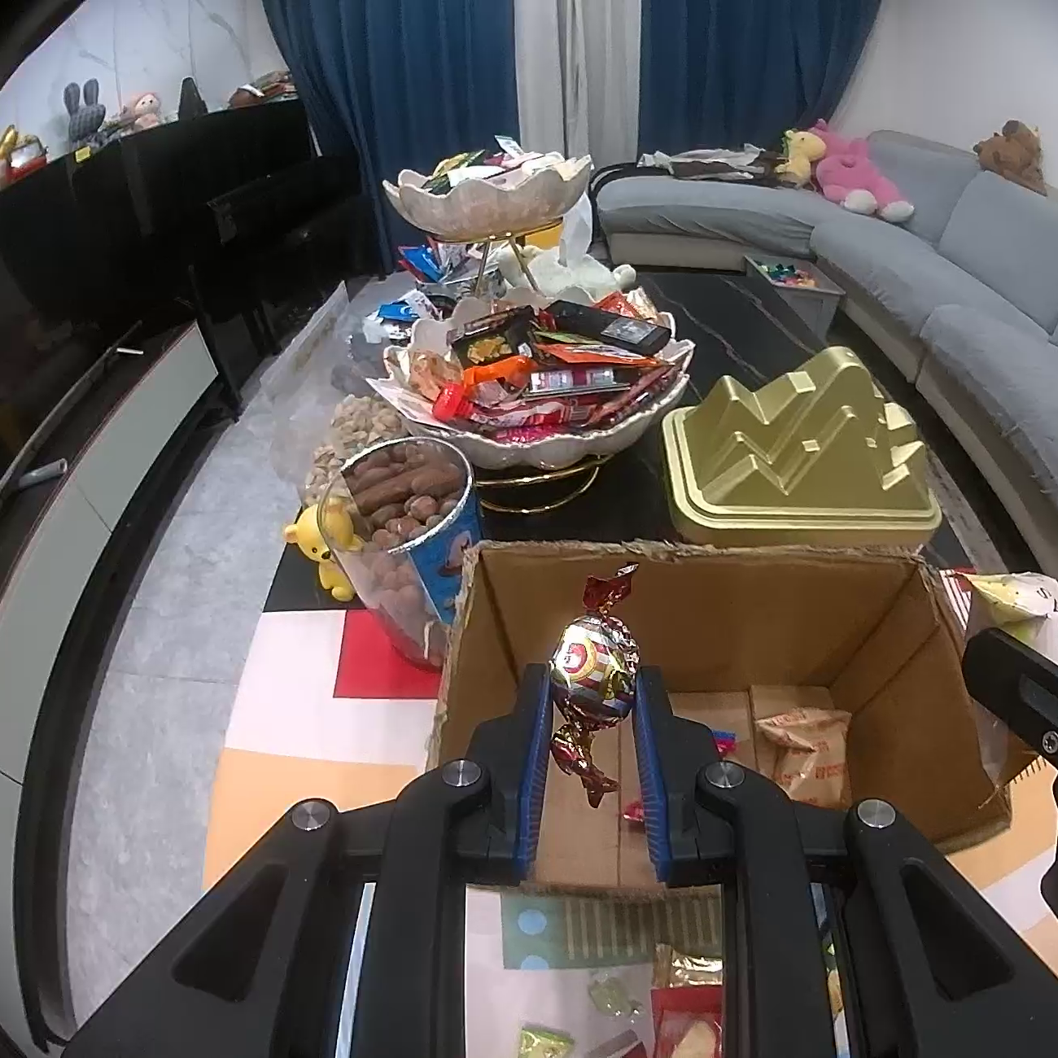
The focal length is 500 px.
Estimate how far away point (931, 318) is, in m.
0.907
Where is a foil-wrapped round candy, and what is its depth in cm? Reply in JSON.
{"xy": [595, 659], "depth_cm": 11.3}
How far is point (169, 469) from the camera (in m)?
1.068
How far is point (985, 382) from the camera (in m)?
0.760
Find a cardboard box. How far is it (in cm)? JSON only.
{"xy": [726, 622], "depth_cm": 25.7}
